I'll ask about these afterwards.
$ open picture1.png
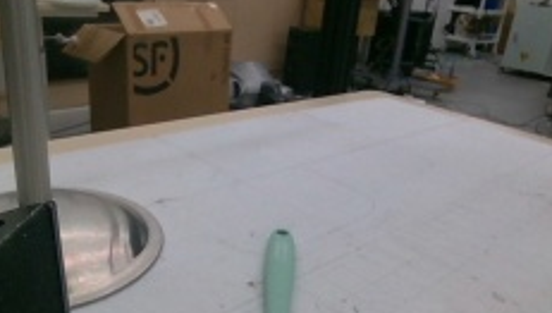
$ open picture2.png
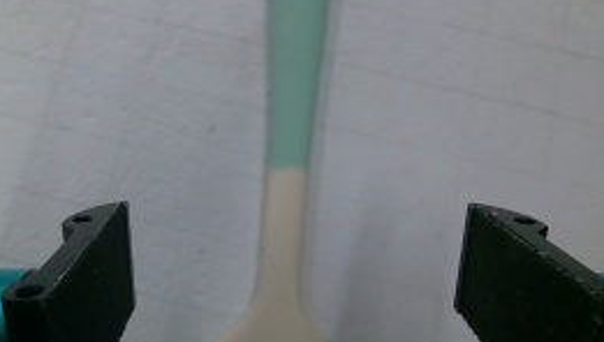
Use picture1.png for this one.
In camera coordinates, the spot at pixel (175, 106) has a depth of 6.9 ft.
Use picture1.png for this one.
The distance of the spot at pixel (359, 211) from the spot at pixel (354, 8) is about 4.1 ft.
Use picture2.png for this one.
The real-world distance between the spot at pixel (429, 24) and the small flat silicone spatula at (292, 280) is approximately 0.3 ft.
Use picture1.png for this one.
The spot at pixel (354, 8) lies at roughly 5.1 ft from the camera.
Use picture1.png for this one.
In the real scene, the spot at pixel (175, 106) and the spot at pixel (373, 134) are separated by 5.3 ft, point to point.
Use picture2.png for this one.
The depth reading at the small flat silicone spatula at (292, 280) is 0.4 ft.
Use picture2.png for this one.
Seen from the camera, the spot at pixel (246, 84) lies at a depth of 0.5 ft.
